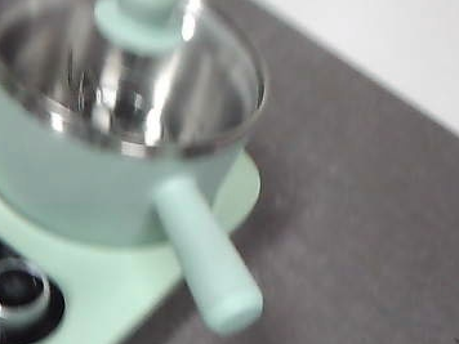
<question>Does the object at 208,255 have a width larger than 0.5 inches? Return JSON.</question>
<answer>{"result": true}</answer>
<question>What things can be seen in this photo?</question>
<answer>There is a light green pot with a clear lid and a handle, a light green base with a round dark knob, and a dark grey surface beneath them.</answer>
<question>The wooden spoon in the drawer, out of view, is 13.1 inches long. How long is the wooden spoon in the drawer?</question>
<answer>The wooden spoon in the drawer is 13.1 inches long.</answer>
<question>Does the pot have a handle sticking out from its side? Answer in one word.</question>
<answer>Yes</answer>
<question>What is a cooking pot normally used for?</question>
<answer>It is normally used for heating and cooking food.</answer>
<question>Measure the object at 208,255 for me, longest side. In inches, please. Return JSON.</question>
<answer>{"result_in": 3.5}</answer>
